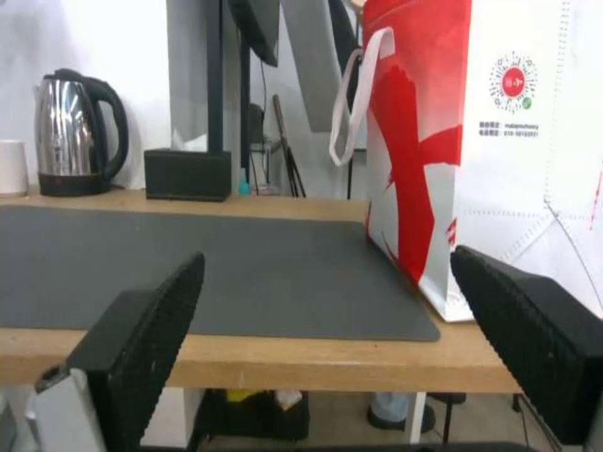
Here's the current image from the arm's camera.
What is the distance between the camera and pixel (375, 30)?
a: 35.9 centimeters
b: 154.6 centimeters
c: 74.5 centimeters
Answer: a
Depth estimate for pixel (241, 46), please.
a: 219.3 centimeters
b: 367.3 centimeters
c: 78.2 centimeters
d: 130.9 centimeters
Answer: d
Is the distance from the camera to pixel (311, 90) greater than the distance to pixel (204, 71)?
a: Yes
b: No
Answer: a
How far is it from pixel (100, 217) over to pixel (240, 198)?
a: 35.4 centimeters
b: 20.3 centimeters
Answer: a
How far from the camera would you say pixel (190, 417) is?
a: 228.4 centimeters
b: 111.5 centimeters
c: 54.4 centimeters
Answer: b
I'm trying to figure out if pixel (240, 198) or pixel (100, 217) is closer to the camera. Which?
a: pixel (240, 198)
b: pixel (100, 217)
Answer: b
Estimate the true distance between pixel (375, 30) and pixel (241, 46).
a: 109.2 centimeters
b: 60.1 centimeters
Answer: a
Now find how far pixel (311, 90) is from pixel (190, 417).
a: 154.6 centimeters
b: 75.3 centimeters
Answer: a
